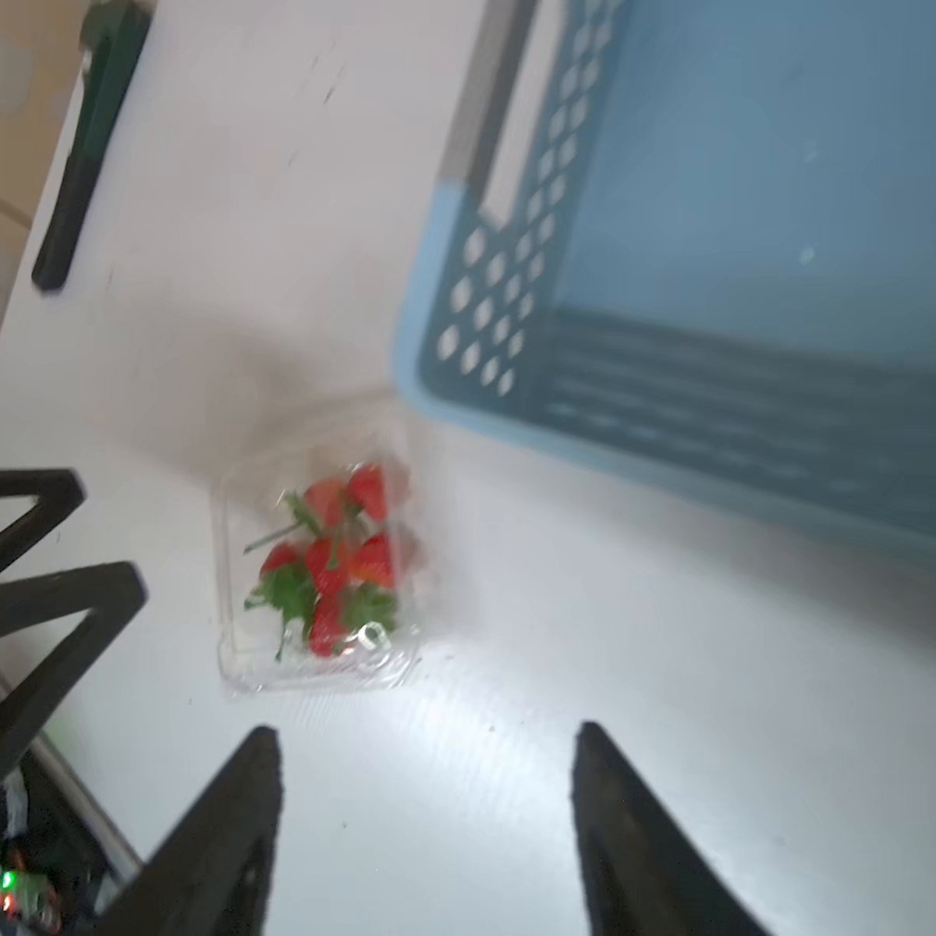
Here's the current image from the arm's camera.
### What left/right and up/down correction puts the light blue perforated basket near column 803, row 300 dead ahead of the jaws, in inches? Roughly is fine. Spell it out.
right: five inches, then up: two inches

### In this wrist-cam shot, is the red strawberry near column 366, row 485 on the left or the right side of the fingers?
left

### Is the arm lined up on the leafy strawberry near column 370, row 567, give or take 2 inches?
no

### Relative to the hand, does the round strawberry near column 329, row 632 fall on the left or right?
left

